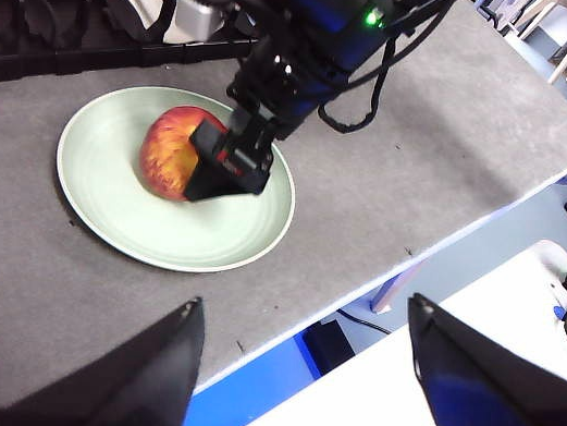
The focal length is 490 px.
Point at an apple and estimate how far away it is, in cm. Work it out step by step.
Pixel: (167, 151)
Opposite edges: (152, 190), (199, 108)
Apparent size = √((199 - 152)² + (190 - 108)²) = 95 px
Actual size ≈ 7.7 cm
Depth = focal length × actual size / apparent size = 490 × 7.7 / 95 = 39.7 cm
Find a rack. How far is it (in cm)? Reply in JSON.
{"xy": [20, 25], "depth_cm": 41.8}
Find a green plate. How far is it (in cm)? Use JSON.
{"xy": [220, 233], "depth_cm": 42.2}
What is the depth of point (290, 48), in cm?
30.9
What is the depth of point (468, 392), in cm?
9.6
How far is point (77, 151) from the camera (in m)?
0.400
